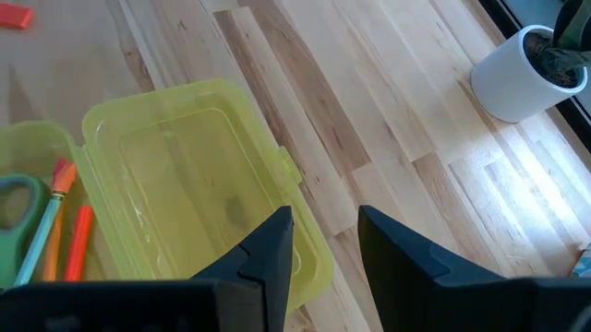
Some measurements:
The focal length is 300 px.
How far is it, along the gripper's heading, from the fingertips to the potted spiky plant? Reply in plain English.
25.7 centimeters more.
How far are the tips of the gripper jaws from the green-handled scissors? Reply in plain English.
I estimate 25.1 centimeters.
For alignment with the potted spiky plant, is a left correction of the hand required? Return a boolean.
false
